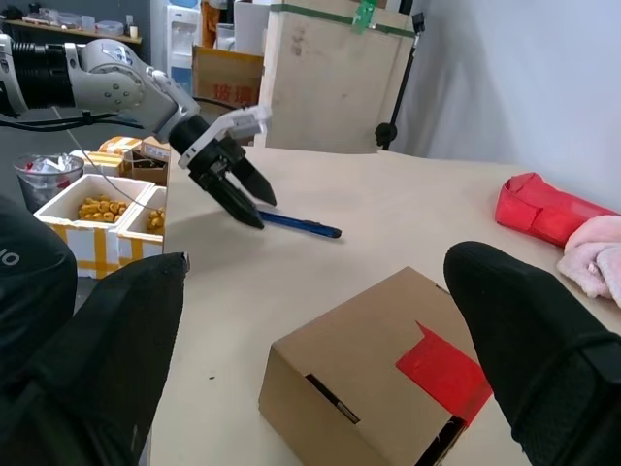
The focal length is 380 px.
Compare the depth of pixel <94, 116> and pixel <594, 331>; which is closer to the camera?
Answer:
pixel <594, 331>
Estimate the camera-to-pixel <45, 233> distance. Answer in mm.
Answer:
622 mm
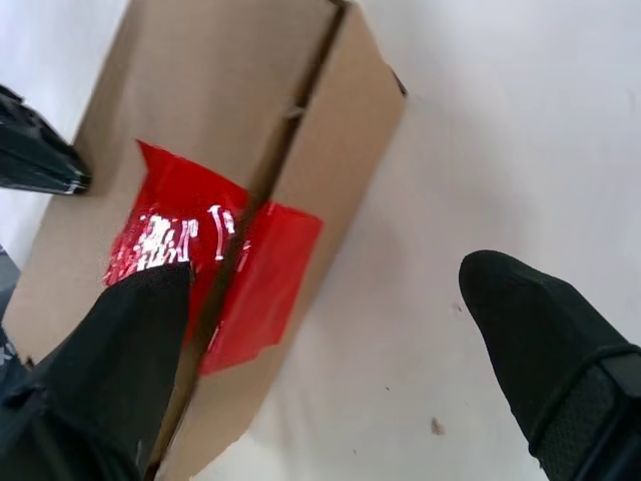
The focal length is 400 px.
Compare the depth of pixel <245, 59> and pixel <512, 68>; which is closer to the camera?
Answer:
pixel <245, 59>
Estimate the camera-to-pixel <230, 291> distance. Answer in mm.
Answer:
103 mm
